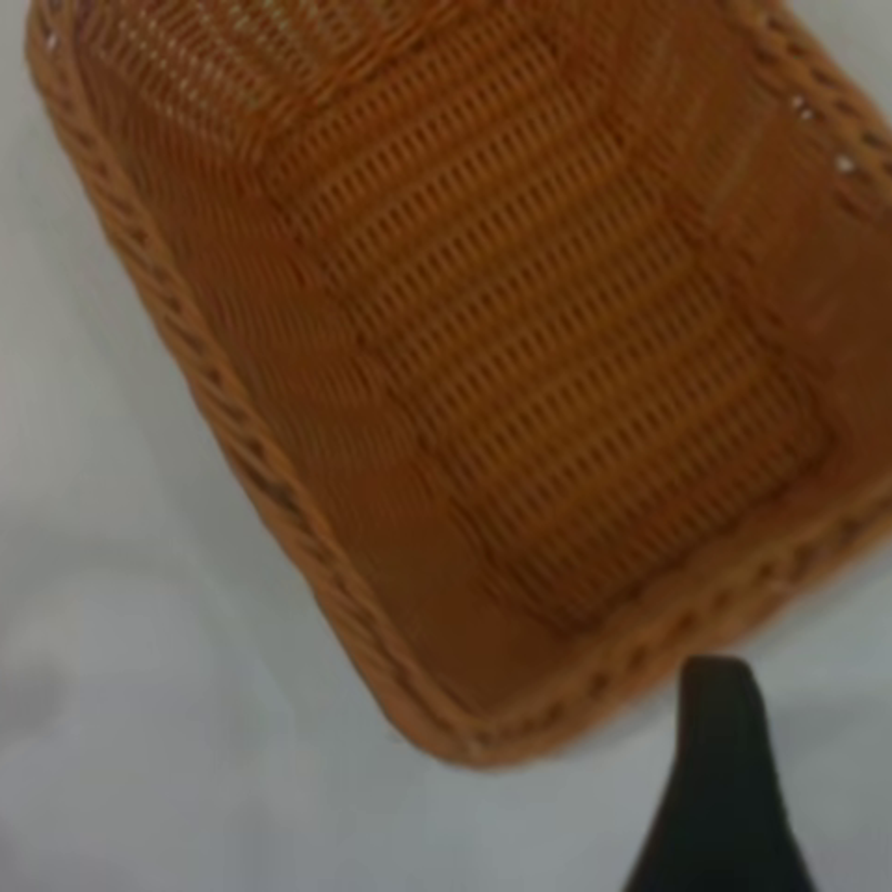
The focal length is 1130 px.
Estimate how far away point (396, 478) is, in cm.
37.2
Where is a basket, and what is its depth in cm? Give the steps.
Position in the image: (205, 372)
Opposite edges: (210, 427), (825, 53)
Apparent size = √((825 − 210)² + (427 − 53)²) = 720 px
Real size ≈ 20.3 cm
Distance = focal length × real size ÷ apparent size = 1130 × 20.3 ÷ 720 = 31.9 cm
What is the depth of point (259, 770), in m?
0.380
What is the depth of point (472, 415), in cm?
39.2
